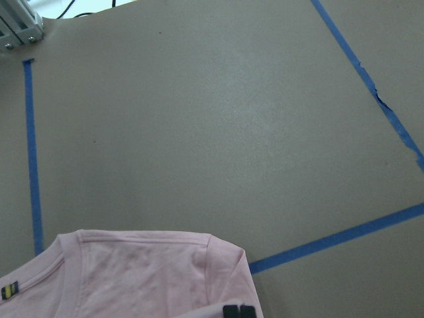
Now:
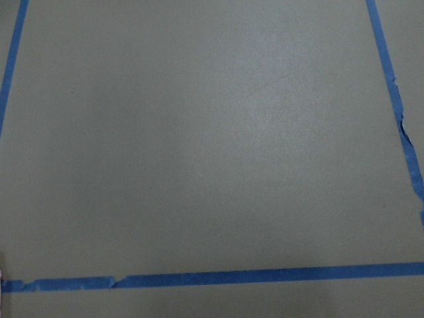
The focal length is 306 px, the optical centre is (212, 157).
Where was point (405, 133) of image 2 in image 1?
[383, 102]
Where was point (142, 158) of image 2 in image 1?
[173, 179]
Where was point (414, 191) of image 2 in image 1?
[405, 145]
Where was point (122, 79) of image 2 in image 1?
[136, 119]
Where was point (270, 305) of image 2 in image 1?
[322, 270]
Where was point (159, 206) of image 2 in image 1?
[201, 215]
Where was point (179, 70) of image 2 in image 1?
[182, 100]
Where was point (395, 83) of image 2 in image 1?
[361, 66]
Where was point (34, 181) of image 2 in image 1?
[83, 225]
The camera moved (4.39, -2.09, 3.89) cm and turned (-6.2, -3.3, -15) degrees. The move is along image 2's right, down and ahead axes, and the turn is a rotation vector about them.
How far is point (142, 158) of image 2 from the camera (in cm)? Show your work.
In image 1: (173, 179)
Lens distortion: small
Corrected for the turn = (173, 179) rotated by (6.2, 3.3, 15) degrees = (191, 138)
Shift in x = 191 − 142 = 49 px
Pixels from centre = 191 − 212 = -21 px
Depth = (focal length × move right − pixels from centre × move ahead) ÷ shift = (306 × 4.39 − (-21) × 3.89) ÷ 49 = (1343.34 − (-81.69)) ÷ 49 = 1425.03 ÷ 49 = 29.1 cm
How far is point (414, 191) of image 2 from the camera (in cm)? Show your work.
In image 1: (405, 145)
Lens distortion: small
Corrected for the turn = (405, 145) rotated by (6.2, 3.3, 15) degrees = (431, 166)
Shift in y = 166 − 191 = -25 px
Pixels from centre = 166 − 157 = 9 px
Depth = (focal length × move down − pixels from centre × move ahead) ÷ shift = (306 × (-2.09) − 9 × 3.89) ÷ (-25) = (-639.54 − 35.01) ÷ (-25) = -674.55 ÷ (-25) = 27.0 cm
